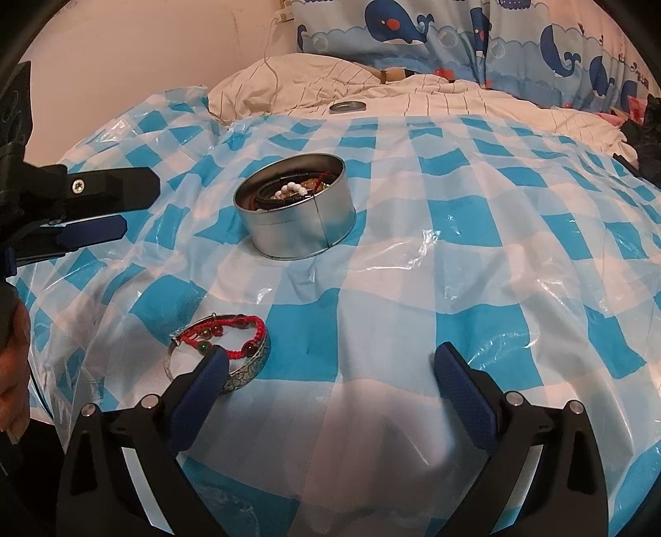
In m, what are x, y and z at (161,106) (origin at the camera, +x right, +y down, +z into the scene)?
(-0.384, -0.384, 0.377)

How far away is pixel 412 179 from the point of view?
0.23 metres

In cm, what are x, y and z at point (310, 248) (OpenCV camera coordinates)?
(-1.7, -2.2, 19.7)

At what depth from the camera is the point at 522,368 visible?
0.314 feet

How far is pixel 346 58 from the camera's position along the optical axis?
0.77 m

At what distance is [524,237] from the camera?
0.15 meters

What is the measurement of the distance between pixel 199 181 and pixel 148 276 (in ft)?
0.52

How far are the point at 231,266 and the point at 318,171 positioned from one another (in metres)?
0.12

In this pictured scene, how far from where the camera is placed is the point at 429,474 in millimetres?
69

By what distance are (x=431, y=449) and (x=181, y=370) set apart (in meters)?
0.14

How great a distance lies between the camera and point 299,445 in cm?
8.9

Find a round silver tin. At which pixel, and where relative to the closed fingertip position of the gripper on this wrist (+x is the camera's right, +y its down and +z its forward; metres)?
(298, 231), offset (-0.026, -0.070, 0.053)

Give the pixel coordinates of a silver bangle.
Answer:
(252,367)

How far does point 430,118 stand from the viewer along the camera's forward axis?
42.4cm

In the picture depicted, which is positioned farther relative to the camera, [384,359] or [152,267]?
[152,267]

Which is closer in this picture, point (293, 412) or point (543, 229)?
point (293, 412)

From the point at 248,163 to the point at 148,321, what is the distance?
24.9cm

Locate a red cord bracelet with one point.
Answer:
[232,321]

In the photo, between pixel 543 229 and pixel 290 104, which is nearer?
pixel 543 229

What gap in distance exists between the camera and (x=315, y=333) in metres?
0.14
